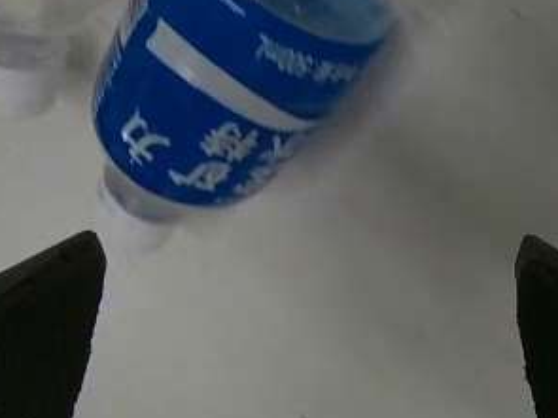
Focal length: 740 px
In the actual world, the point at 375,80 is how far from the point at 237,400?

16.4 centimetres

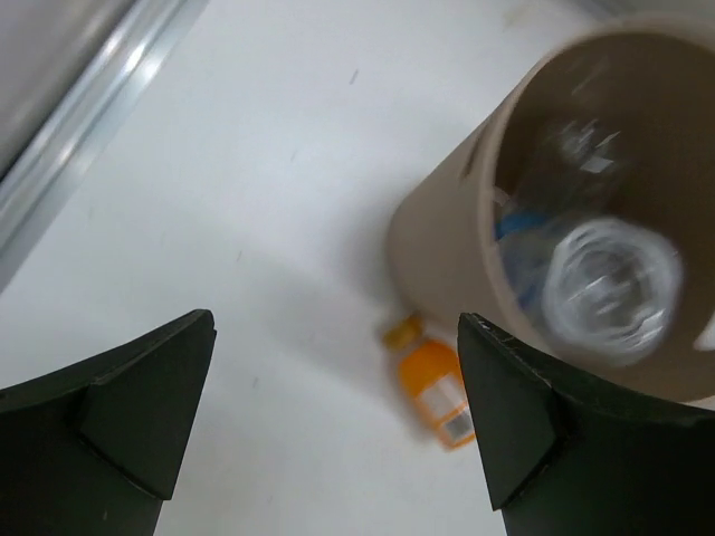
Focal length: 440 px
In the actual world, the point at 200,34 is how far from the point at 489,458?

45.3 centimetres

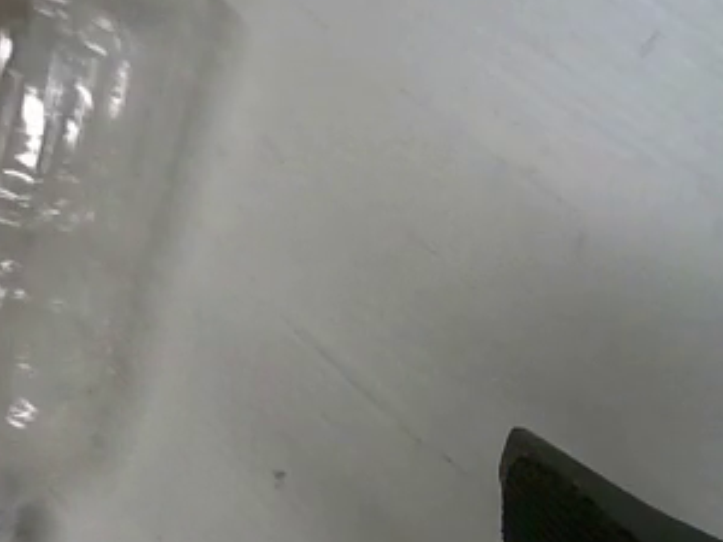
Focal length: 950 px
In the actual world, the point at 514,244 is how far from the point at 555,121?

3.4 centimetres

